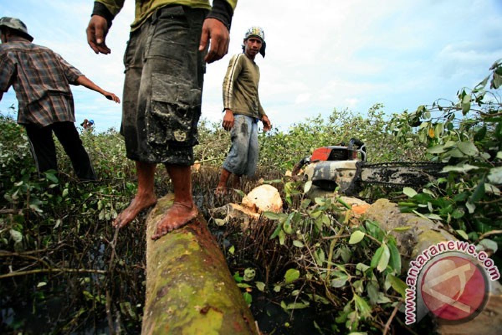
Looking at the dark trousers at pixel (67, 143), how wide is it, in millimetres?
412 mm
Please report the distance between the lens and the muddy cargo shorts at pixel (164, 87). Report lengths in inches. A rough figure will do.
48 in
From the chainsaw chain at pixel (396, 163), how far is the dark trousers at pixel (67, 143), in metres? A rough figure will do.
2.15 m
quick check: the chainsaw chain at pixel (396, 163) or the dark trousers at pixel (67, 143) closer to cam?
The chainsaw chain
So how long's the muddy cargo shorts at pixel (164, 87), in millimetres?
632 mm
